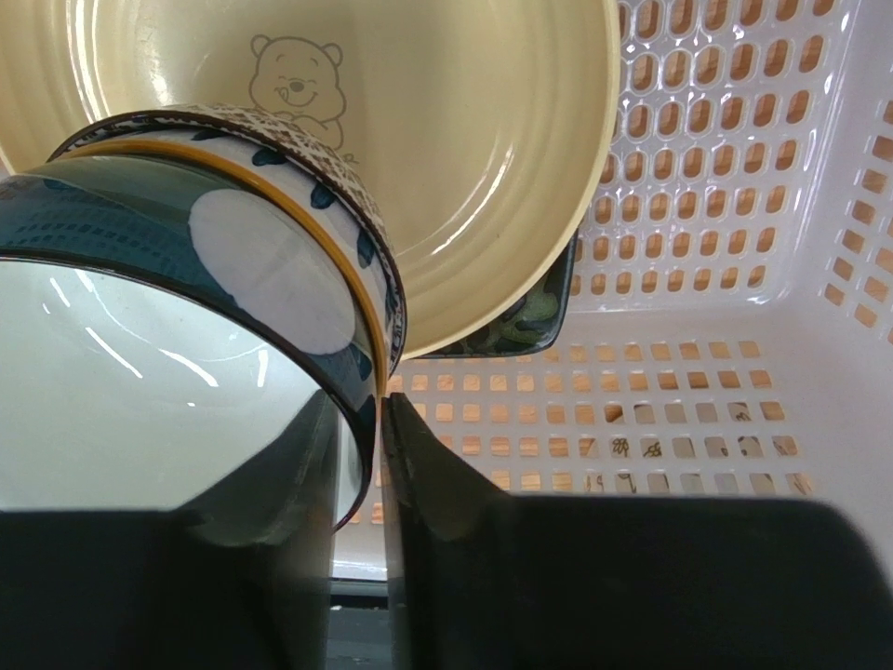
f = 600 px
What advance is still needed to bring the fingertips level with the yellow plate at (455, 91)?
4 in.
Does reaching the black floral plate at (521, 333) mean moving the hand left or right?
Right.
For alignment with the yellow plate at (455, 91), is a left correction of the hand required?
No.
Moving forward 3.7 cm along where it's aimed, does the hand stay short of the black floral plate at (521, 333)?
Yes.
